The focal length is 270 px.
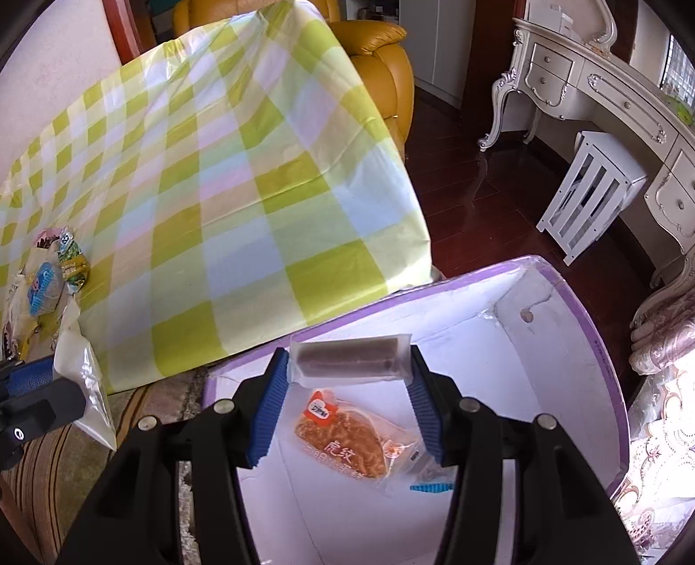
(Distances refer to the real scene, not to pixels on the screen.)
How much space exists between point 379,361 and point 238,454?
0.221 ft

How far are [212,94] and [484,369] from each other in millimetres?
534

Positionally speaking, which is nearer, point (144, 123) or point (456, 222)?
point (144, 123)

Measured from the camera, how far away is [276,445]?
232mm

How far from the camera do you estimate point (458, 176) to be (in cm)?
110.7

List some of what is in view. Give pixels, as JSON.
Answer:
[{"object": "box", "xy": [583, 314]}]

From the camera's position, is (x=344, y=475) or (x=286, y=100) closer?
(x=344, y=475)

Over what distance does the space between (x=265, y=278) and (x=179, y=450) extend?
0.130 metres

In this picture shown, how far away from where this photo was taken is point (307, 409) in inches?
8.34

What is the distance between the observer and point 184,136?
0.963 feet

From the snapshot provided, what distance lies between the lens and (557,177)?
1.135m

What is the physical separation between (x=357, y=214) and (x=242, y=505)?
18.8cm

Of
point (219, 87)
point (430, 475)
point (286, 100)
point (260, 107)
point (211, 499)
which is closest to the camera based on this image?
point (211, 499)

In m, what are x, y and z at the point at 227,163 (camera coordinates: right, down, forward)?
(-0.125, -0.125, 0.249)

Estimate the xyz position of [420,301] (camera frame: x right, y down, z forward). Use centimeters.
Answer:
(5.5, 1.4, 20.3)

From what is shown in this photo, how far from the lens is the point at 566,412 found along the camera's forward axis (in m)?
0.194

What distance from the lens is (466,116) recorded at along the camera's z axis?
1.277 m

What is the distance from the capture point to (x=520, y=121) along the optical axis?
1170mm
